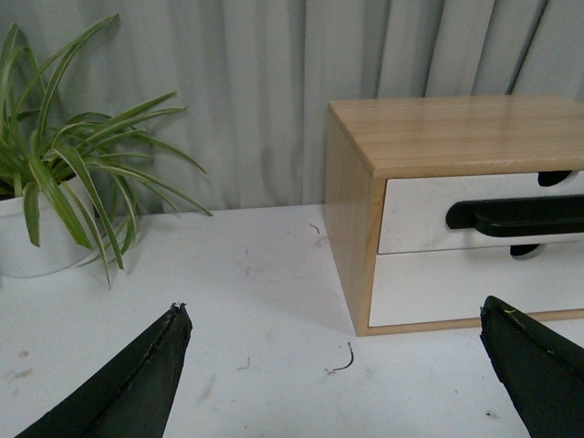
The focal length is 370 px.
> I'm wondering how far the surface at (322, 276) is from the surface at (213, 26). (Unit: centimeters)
38.2
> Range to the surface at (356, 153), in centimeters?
36.0
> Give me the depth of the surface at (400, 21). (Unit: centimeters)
51.0
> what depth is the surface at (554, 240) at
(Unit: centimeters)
33.6
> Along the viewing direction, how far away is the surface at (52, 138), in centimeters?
49.9
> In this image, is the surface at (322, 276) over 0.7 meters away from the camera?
No
